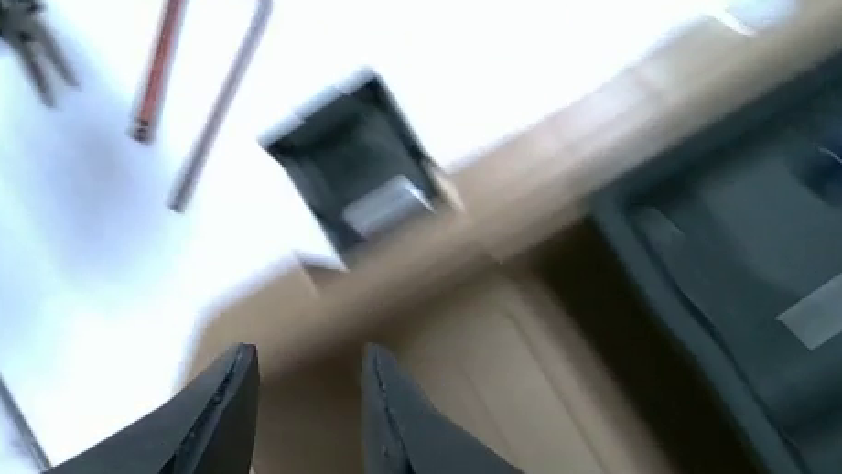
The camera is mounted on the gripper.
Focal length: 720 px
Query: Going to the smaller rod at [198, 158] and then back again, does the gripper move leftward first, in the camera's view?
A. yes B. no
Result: A
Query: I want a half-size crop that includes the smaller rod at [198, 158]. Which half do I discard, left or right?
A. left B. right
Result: B
